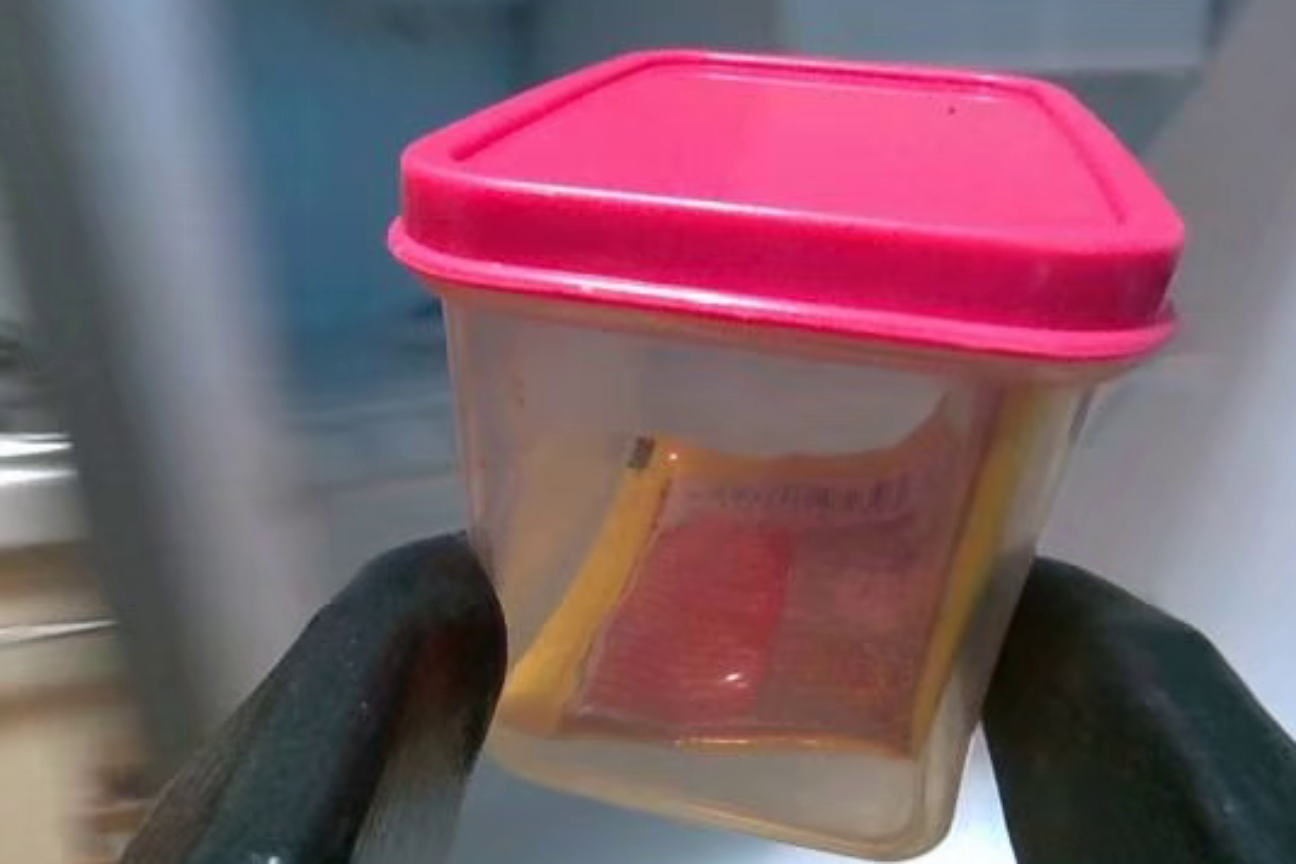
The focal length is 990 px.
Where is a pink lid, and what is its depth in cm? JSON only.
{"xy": [908, 207], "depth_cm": 7.1}
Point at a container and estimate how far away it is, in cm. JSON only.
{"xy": [789, 316], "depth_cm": 6.9}
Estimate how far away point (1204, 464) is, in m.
0.38
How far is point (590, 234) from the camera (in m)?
0.07
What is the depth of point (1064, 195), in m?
0.08
